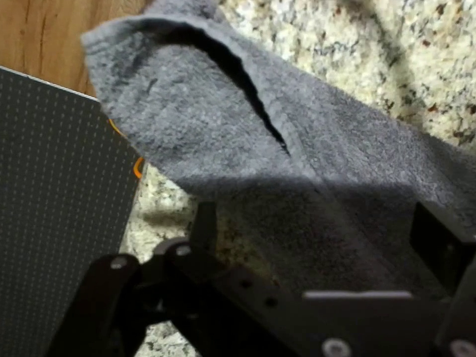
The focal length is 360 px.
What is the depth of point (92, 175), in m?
1.169
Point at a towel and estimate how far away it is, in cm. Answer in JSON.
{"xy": [207, 109], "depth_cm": 17.2}
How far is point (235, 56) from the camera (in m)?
0.170
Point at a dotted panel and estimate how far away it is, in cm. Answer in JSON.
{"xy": [18, 199], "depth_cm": 118.7}
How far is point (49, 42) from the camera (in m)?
1.017
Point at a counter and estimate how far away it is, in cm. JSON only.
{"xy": [470, 54], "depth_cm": 23.4}
